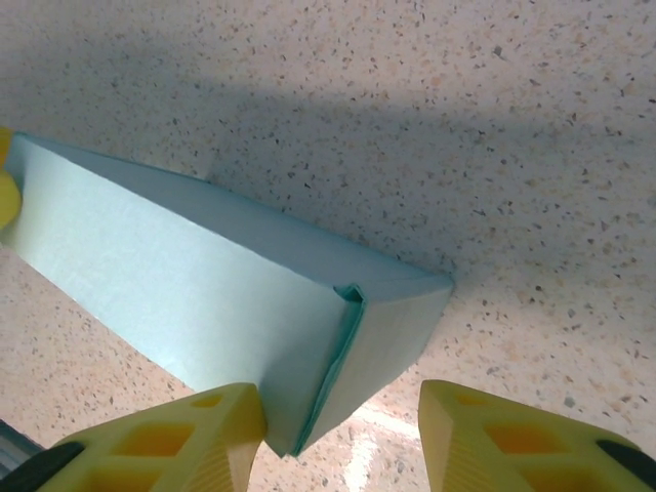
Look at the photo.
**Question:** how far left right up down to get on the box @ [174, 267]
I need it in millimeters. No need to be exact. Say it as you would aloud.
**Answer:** Left: forty-three millimetres, then up: twenty-one millimetres.

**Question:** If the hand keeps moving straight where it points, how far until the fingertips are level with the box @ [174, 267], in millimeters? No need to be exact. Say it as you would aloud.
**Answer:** Twenty-six millimetres.

